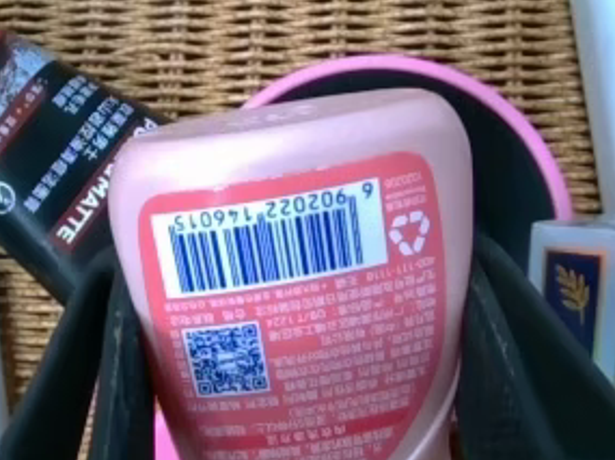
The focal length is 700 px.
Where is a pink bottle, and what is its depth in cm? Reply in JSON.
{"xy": [294, 204], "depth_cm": 9.2}
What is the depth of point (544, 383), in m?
0.087
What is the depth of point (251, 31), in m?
0.243
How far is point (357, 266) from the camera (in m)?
0.094
